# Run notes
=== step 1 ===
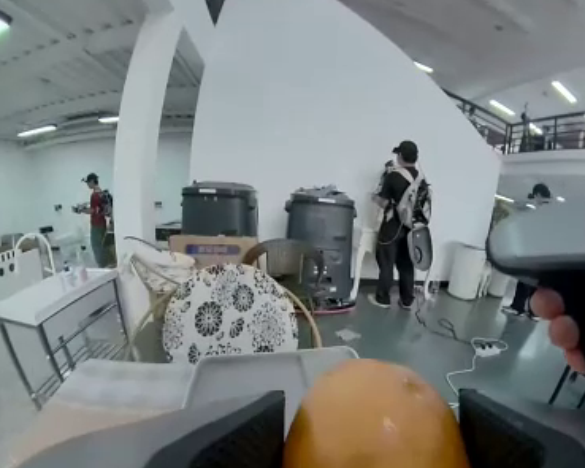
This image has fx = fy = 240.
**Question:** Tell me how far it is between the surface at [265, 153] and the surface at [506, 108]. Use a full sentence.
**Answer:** A straight line from the surface at [265, 153] to the surface at [506, 108] would be 825 centimetres long.

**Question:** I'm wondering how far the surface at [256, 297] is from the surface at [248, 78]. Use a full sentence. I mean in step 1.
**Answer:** Going straight from the surface at [248, 78] to the surface at [256, 297] covers 252 centimetres.

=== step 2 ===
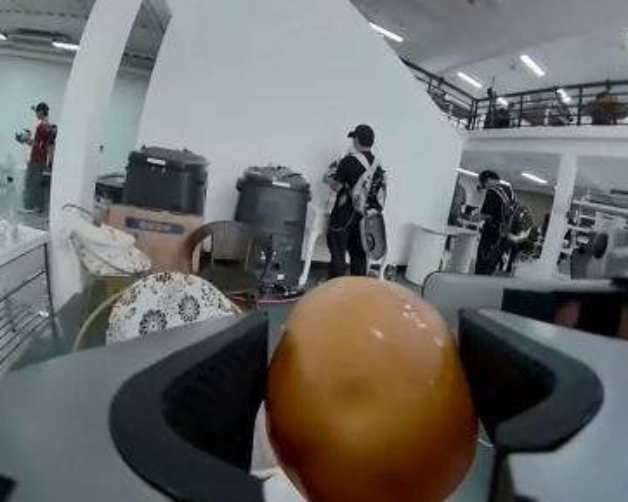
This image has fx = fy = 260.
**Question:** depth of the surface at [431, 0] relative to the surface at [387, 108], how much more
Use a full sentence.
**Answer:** Subtracting the depth of the surface at [387, 108] from that of the surface at [431, 0] gives 146 centimetres.

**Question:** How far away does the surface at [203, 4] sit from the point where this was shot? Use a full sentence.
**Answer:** The camera's distance to the surface at [203, 4] comes out to 179 centimetres.

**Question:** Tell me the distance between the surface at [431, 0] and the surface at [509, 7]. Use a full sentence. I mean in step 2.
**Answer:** Taking depth into account, the surface at [431, 0] and the surface at [509, 7] are 198 centimetres apart.

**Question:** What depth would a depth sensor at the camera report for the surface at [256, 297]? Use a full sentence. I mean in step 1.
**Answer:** The surface at [256, 297] has a depth from the camera of 72 centimetres.

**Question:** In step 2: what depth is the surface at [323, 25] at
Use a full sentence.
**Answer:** The distance between the lens and the surface at [323, 25] is 215 centimetres.

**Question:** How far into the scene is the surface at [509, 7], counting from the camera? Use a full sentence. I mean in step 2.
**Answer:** From where the picture was taken, the surface at [509, 7] is about 327 centimetres away.

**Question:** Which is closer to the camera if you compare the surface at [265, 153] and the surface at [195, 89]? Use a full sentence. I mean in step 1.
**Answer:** When the surface at [265, 153] and the surface at [195, 89] are compared by distance to the camera, the closer is the surface at [265, 153].

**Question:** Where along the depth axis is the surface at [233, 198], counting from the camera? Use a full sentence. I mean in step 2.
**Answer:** From the lens, the surface at [233, 198] is about 254 centimetres away.

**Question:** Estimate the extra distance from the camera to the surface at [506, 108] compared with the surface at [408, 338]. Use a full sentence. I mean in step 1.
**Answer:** The depth gap between the surface at [408, 338] and the farther surface at [506, 108] is 395 centimetres.

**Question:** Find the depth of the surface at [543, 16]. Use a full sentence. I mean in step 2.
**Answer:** Relative to the camera, the surface at [543, 16] sits at a depth of 277 centimetres.

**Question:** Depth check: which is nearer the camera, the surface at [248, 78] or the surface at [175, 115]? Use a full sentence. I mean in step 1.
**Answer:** For the surface at [248, 78] versus the surface at [175, 115], closer to the camera is the surface at [248, 78].

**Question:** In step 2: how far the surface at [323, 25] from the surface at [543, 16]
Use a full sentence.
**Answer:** The actual distance between the surface at [323, 25] and the surface at [543, 16] is close to 538 centimetres.

